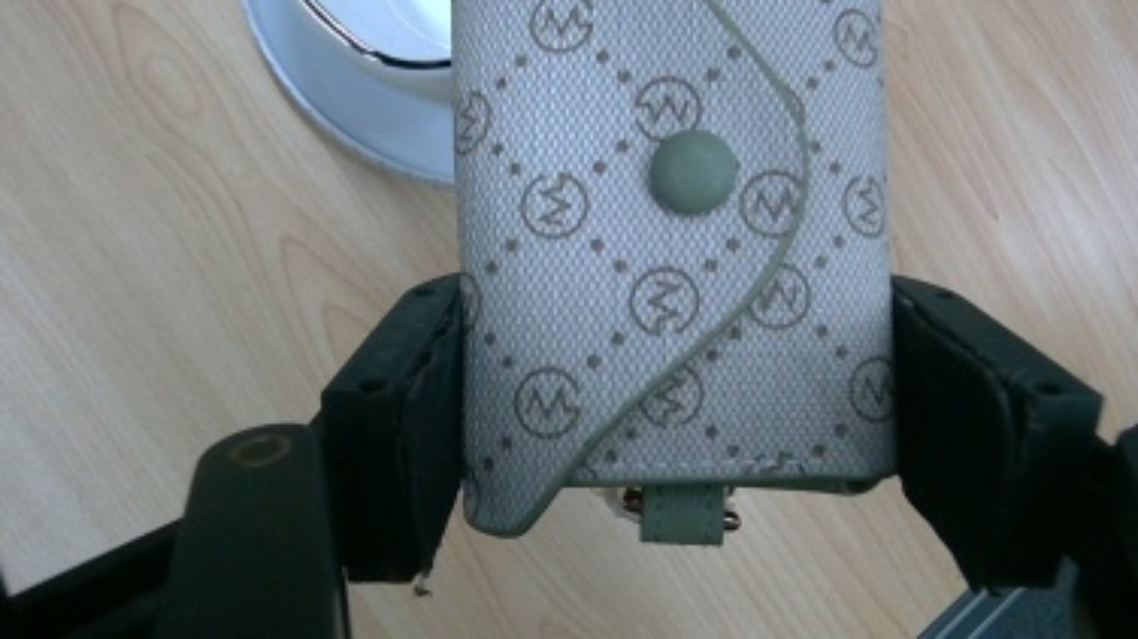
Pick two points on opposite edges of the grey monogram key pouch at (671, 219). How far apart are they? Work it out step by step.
Actual span ≈ 5.0 cm
Edges: (461, 224), (885, 215)
Span in the image = sqrt((885 - 461)^2 + (224 - 215)^2) = 424 px
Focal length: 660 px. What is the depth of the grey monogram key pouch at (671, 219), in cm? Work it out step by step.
Distance from the camera = focal length * actual span / span in the image = 660 * 5.0 / 424 = 7.8 cm
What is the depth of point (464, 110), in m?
0.077
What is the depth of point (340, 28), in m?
0.180
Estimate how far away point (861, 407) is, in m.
0.075
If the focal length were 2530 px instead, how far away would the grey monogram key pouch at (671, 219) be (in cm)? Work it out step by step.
Distance from the camera = focal length * actual span / span in the image = 2530 * 5.0 / 424 = 29.8 cm
